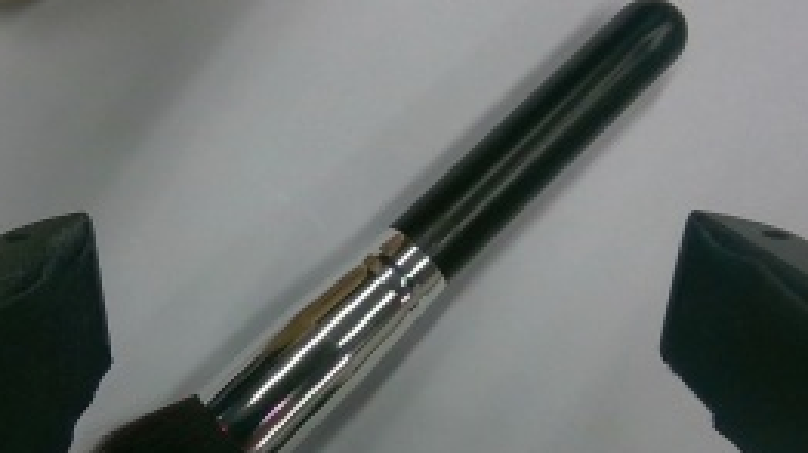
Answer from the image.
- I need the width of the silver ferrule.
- ~0.017 m.
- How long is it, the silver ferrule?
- ~0.051 m.
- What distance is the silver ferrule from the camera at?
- ~0.127 m.
